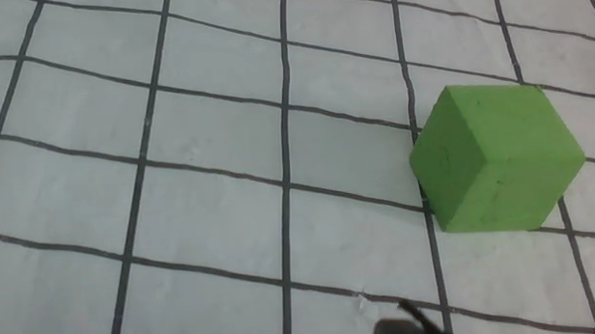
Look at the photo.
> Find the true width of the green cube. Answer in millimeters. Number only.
57
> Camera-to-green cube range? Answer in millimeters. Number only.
268
